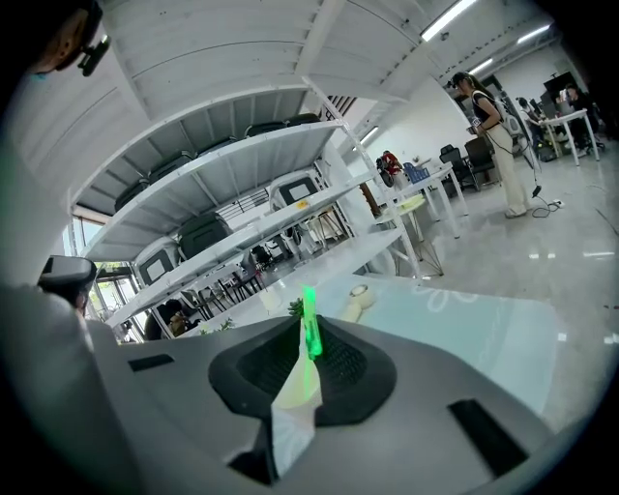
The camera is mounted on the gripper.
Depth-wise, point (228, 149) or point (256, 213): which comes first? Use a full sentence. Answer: Looking at point (228, 149) and point (256, 213), what sits nearer the lens is point (228, 149).
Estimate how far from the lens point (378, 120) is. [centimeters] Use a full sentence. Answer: Along the camera's viewing axis, point (378, 120) is 343 centimetres out.
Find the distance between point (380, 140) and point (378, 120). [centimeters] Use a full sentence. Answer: The distance from point (380, 140) to point (378, 120) is 64 centimetres.
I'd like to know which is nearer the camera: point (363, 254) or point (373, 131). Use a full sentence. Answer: Between point (363, 254) and point (373, 131), the lens is nearest to point (363, 254).
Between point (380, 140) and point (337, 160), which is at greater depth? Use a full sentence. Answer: Out of point (380, 140) and point (337, 160), the one further from the camera is point (380, 140).
